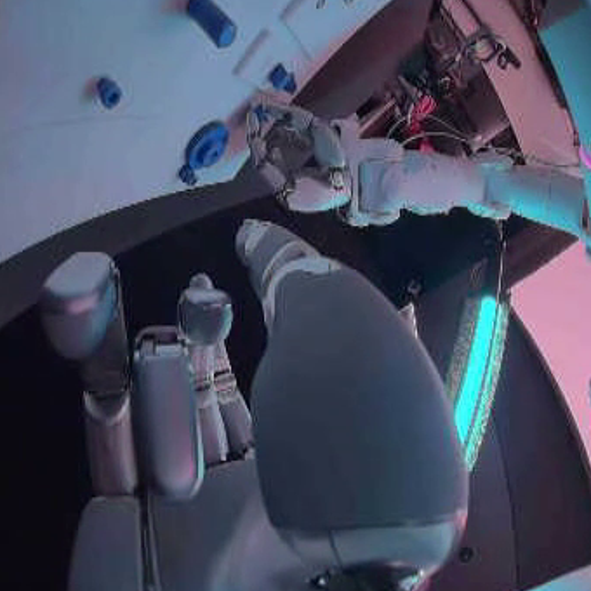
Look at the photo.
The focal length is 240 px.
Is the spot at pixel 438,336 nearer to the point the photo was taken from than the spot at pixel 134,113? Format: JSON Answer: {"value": false}
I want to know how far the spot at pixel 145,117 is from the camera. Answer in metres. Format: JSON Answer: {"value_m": 0.157}
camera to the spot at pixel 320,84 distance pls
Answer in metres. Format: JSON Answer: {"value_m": 0.359}
